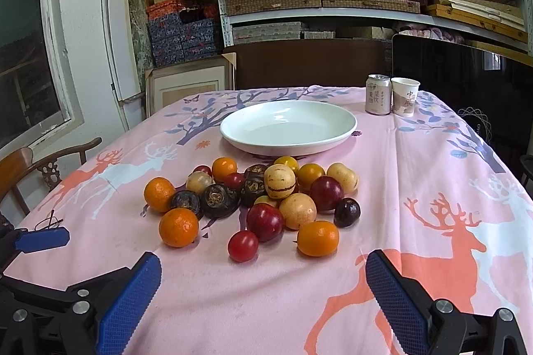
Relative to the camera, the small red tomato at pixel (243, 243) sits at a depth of 24 cm.
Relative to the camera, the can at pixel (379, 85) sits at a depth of 51 cm.
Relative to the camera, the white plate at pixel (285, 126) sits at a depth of 51 cm.
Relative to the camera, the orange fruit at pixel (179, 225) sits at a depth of 25 cm.
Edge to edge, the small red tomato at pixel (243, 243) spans 3 cm.
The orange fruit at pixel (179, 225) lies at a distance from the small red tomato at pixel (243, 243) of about 7 cm.
